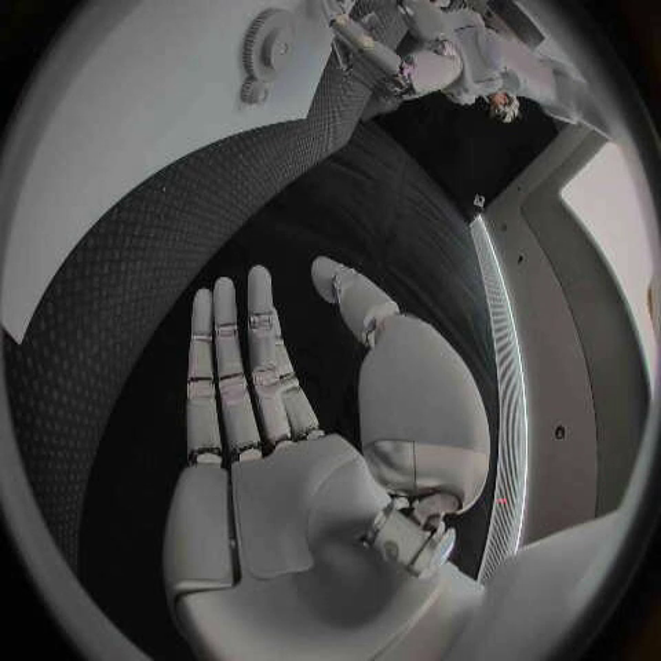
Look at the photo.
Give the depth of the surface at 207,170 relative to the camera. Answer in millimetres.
132 millimetres.
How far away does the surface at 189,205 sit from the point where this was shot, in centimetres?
13.8 centimetres.
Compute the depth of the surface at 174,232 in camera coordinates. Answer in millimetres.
136 millimetres.
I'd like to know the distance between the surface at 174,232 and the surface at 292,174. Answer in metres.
0.285 metres.
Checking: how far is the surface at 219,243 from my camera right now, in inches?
9.1 inches.
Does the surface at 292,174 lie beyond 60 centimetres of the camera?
No.
